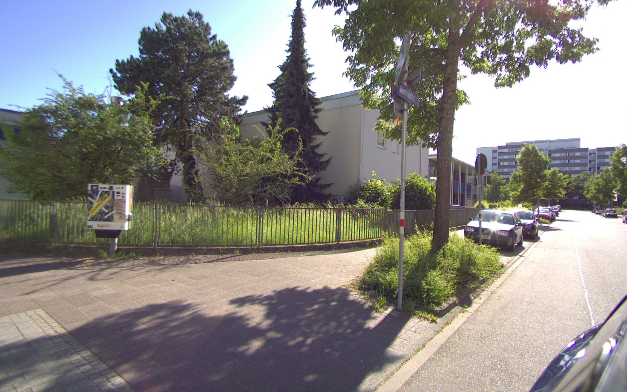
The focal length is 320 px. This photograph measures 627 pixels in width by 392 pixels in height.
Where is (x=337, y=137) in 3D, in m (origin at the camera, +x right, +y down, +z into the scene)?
(1.86, -3.49, 21.23)

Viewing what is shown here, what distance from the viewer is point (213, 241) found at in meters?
8.91

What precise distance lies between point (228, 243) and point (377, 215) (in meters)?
7.56

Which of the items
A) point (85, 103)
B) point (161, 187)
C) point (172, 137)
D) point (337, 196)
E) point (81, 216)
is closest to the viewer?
point (81, 216)

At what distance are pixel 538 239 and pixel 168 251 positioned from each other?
17.2m

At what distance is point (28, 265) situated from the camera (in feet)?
21.8

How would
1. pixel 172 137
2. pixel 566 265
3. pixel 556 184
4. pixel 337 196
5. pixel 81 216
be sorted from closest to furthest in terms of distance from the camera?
pixel 81 216
pixel 566 265
pixel 337 196
pixel 172 137
pixel 556 184

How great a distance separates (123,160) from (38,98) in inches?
170

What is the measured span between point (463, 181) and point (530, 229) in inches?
1278

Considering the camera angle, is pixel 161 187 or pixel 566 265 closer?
pixel 566 265

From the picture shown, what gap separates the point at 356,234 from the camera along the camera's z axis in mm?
11183

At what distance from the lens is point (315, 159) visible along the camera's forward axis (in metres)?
18.6

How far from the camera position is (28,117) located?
11.1 m

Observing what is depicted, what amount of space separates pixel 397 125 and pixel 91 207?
8019 millimetres

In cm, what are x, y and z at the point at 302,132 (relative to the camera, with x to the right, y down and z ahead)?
(-36, -315, 1781)

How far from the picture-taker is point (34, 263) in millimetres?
6806

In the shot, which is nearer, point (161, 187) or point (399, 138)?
point (399, 138)

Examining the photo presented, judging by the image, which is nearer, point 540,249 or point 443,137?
point 443,137

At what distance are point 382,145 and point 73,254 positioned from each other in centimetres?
1888

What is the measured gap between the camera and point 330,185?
18090 millimetres

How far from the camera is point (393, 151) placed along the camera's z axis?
2384 centimetres

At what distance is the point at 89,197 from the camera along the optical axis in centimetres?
747

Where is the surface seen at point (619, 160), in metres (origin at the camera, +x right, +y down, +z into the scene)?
(33.29, -3.30, 34.81)
